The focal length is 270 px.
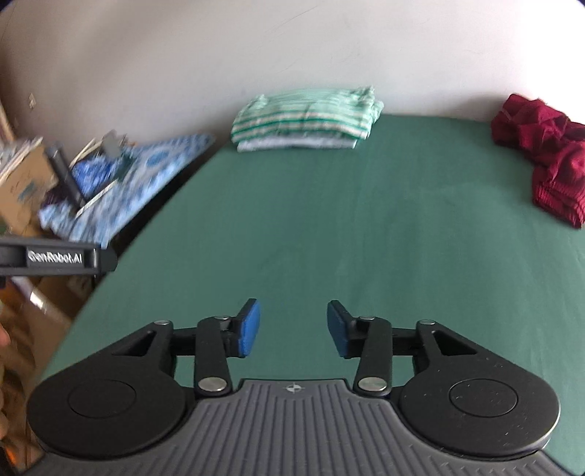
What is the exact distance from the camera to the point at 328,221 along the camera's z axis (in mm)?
352

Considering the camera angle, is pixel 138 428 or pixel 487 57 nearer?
pixel 138 428

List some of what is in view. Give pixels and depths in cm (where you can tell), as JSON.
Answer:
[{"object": "green table", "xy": [347, 227], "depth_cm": 33.8}, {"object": "folded green-and-white striped garment", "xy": [307, 117], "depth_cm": 45.4}, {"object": "crumpled dark red garment", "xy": [541, 150]}]

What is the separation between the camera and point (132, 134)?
2.934 feet

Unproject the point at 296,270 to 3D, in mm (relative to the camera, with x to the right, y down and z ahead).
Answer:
(0, 33, 304)

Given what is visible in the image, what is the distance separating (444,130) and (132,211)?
69.9 cm

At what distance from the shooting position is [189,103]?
2.409 ft

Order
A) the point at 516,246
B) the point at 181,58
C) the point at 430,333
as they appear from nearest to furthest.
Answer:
1. the point at 430,333
2. the point at 516,246
3. the point at 181,58

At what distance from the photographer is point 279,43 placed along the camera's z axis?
539mm

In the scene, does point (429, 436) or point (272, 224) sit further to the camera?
point (272, 224)

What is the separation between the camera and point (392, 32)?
44.4 cm

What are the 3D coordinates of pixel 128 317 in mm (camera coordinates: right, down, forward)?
(-212, 96, 287)

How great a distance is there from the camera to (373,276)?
0.28 metres

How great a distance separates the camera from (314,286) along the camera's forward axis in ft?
0.94

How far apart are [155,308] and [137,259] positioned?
115mm

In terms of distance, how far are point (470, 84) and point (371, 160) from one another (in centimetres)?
35.3

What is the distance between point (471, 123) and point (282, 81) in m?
0.48

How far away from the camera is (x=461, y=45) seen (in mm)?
402
